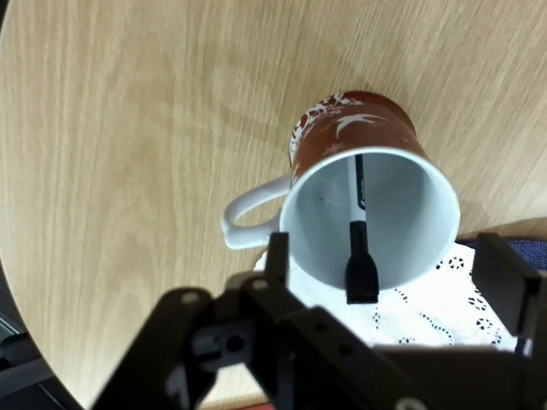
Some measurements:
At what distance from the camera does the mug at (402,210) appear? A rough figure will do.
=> 27cm
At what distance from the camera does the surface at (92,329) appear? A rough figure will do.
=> 40cm
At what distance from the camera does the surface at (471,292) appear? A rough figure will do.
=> 32cm
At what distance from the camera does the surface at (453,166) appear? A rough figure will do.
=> 29cm
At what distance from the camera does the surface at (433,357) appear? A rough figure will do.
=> 9cm
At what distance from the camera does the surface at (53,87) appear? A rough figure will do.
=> 28cm
